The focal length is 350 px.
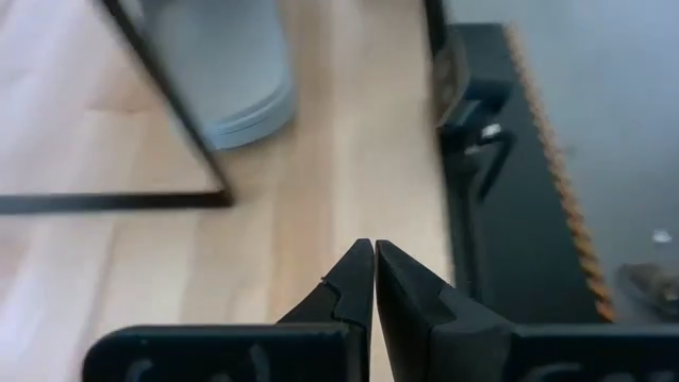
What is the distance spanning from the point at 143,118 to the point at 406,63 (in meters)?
0.184

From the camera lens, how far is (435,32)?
0.264m

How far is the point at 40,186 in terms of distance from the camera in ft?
0.673

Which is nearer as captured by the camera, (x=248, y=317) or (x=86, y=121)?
(x=248, y=317)

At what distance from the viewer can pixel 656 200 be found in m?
1.105

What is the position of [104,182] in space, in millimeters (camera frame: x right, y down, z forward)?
(-141, -5, 206)

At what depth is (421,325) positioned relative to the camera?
0.061m

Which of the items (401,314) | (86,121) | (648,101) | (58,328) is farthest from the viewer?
(648,101)

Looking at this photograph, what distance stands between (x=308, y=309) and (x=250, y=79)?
18.8cm

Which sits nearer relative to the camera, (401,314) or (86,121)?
(401,314)

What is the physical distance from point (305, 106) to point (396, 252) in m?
0.161

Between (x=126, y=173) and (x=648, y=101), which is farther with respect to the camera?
(x=648, y=101)

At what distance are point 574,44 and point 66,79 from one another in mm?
1726

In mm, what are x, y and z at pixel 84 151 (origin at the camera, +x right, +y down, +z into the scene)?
(-159, -25, 215)

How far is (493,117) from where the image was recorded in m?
0.178

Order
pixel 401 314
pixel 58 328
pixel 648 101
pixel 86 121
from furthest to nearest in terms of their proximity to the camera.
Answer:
pixel 648 101
pixel 86 121
pixel 58 328
pixel 401 314

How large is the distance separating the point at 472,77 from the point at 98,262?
0.221 m

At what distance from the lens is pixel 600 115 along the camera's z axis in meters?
1.260

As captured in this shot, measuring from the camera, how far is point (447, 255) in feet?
0.625

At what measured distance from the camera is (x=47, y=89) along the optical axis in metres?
0.235

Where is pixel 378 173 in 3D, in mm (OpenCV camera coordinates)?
(24, -10, 211)

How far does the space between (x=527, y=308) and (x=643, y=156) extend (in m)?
1.398

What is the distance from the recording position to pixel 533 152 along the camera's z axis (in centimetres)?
21.9
